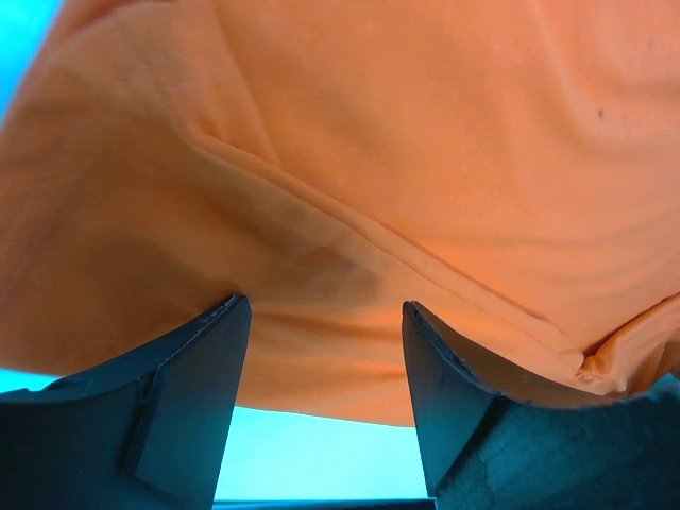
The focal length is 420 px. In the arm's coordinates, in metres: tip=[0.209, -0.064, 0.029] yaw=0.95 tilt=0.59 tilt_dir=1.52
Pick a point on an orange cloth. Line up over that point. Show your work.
Orange cloth: at (425, 128)
Going straight down, the gripper lands at: (307, 287)
Error right in the picture ≈ 0.050 m
Error up in the picture ≈ 0.053 m
Picture right, in the arm's axes = (cos(yaw), sin(yaw)) = (cos(0.95), sin(0.95)) = (0.582, 0.813)
Picture up, in the arm's axes = (-sin(yaw), cos(yaw)) = (-0.813, 0.582)
Move = error right × picture right + error up × picture up = 0.050 × (0.582, 0.813) + 0.053 × (-0.813, 0.582) = (-0.014, 0.071) m
Goal = tip + move = (0.209, -0.064) + (-0.014, 0.071) = (0.195, 0.007) m
Length of the move = √((-0.014)² + 0.071²) = 0.072 m
Lined up before moving (within 0.02 m)? 0.072 ≥ 0.02, so no
